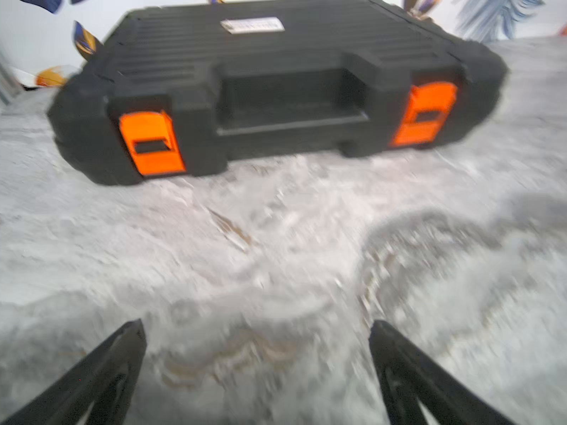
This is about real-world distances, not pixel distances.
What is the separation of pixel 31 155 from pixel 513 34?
843mm

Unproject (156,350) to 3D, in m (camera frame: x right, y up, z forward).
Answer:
(-0.072, -0.072, 0.130)

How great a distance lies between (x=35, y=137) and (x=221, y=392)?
325 mm

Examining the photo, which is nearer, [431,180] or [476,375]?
[476,375]

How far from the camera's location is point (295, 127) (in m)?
0.186

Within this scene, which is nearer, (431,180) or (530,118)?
(431,180)

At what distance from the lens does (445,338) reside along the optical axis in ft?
0.486

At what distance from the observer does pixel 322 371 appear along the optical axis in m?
0.132

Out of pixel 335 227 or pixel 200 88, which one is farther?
pixel 335 227

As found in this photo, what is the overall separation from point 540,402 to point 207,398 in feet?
0.532

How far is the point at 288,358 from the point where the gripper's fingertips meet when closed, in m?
0.048

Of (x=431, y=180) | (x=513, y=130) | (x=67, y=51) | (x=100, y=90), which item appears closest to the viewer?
(x=100, y=90)

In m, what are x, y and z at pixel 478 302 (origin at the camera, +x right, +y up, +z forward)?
(0.118, -0.051, 0.163)

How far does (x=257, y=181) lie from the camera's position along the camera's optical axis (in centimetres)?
21.7

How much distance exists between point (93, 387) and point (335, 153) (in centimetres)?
23.6

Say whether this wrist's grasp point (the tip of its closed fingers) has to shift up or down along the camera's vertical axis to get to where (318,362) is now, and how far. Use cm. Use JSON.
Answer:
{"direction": "down", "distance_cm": 2.9}

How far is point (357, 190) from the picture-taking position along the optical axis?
0.714ft

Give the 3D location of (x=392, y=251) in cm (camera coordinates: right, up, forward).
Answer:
(7.6, -2.6, 18.1)

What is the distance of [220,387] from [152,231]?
0.367 feet

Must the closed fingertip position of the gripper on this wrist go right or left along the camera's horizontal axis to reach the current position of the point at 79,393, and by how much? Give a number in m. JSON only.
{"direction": "left", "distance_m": 0.043}

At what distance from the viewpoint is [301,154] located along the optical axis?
242mm

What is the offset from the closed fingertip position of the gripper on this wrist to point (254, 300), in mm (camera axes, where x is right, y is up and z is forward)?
(-8, -5, 54)

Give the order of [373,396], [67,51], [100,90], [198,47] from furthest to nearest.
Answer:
[67,51] > [198,47] > [100,90] > [373,396]

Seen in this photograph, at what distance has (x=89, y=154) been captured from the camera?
0.527ft

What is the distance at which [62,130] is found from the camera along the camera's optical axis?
0.480 feet

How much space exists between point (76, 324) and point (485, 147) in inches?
15.00

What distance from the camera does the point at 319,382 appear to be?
12.9 centimetres
